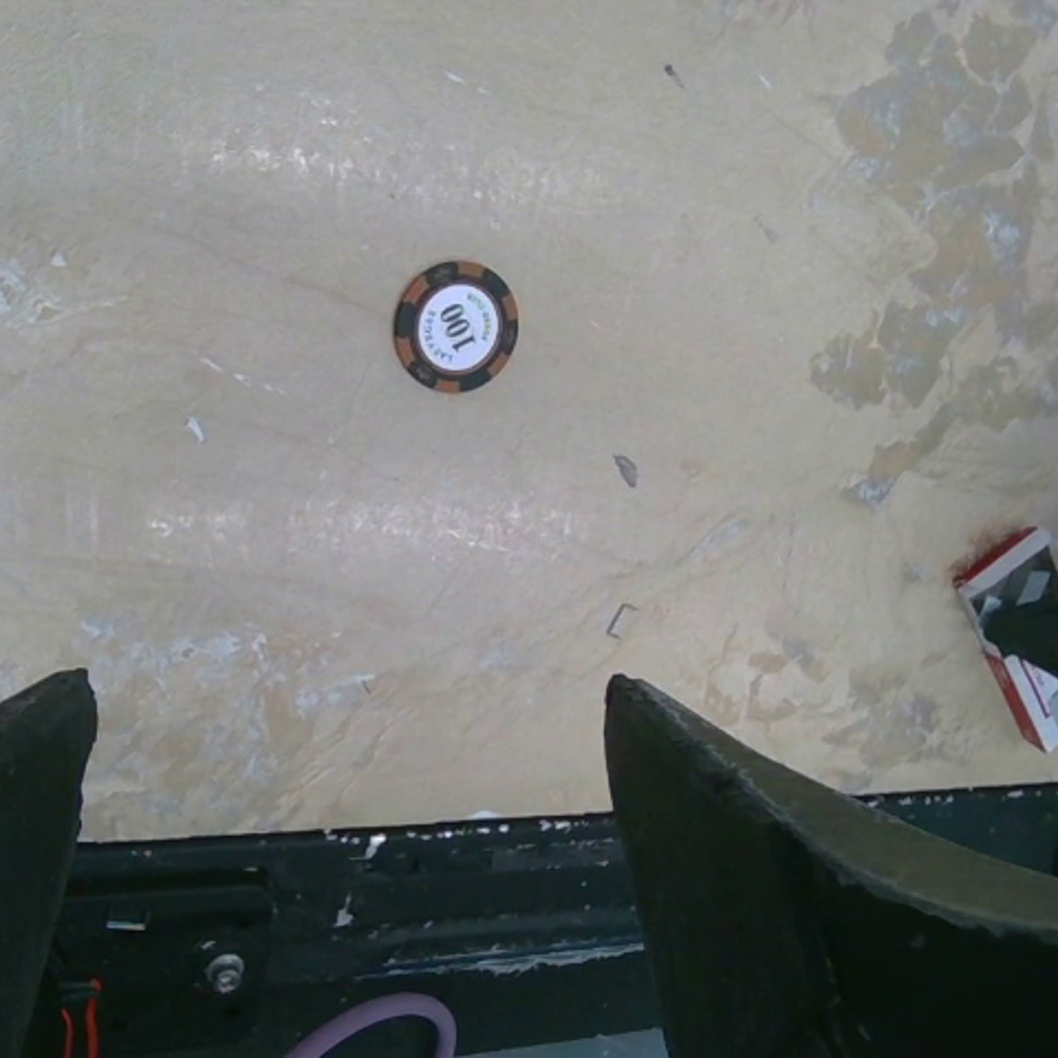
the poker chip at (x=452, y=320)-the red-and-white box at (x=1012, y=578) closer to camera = The poker chip.
